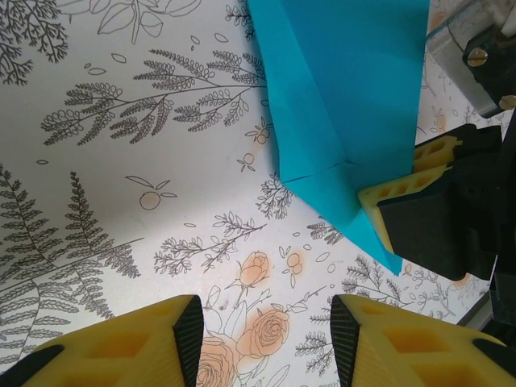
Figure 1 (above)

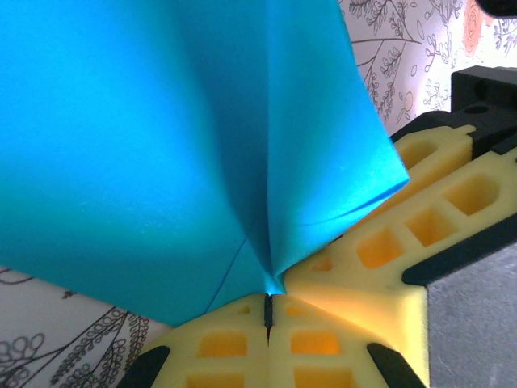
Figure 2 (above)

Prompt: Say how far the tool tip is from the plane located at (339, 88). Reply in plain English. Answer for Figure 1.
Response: It measures 125 mm.

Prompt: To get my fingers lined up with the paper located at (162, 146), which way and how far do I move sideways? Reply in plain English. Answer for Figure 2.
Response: It's 22 mm left.

